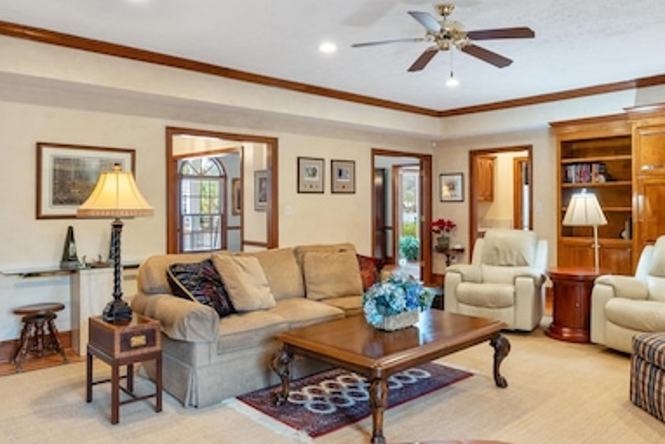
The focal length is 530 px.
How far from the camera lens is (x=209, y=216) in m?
8.93

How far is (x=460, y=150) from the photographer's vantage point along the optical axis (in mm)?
7741

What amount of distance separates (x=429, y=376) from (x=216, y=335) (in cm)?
152

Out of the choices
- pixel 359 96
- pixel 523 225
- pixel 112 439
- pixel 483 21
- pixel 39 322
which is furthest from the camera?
pixel 523 225

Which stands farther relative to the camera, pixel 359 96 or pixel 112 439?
pixel 359 96

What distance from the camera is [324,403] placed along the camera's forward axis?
3.37 metres

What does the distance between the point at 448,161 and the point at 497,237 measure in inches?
106

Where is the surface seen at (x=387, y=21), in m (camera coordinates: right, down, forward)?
(0.40, -1.44, 3.78)

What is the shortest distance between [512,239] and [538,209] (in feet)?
5.58

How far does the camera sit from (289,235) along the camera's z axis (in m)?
6.48

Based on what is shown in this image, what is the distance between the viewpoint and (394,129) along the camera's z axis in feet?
22.5

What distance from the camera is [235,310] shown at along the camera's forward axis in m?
3.84

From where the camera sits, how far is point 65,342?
495 cm

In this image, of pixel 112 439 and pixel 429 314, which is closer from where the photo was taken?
pixel 112 439

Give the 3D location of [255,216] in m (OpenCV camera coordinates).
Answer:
(-1.10, -0.08, 7.83)

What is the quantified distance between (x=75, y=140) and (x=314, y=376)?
3008 millimetres

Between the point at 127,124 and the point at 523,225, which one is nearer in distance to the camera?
the point at 127,124

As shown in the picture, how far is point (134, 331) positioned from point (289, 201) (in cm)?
342

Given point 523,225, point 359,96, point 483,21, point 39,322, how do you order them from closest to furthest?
1. point 483,21
2. point 39,322
3. point 359,96
4. point 523,225

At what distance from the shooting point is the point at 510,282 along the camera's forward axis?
16.5ft

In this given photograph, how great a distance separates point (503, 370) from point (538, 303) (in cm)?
130

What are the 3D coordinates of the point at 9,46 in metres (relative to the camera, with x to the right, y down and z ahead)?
(-2.35, -1.29, 4.08)

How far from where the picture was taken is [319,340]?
3199 millimetres
